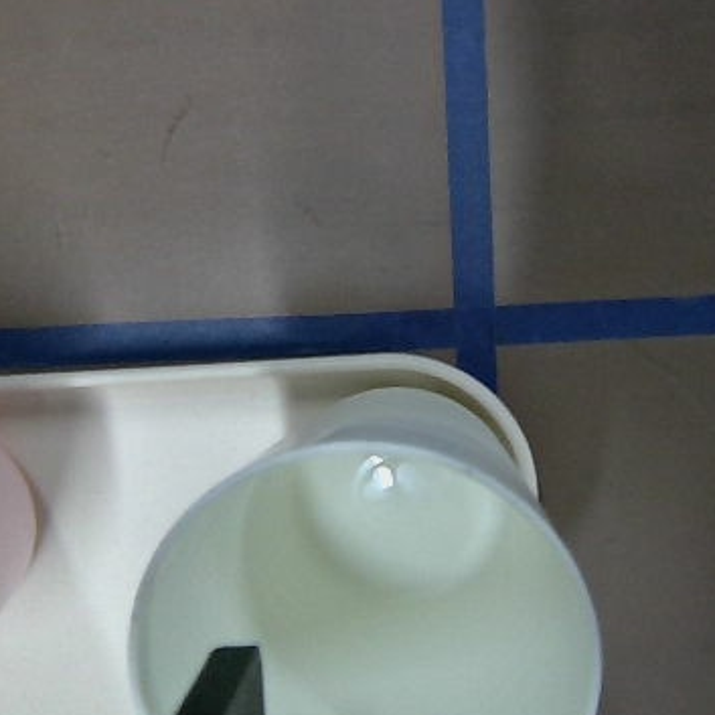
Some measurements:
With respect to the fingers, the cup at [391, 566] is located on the left.
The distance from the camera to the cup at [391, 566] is 239 millimeters.
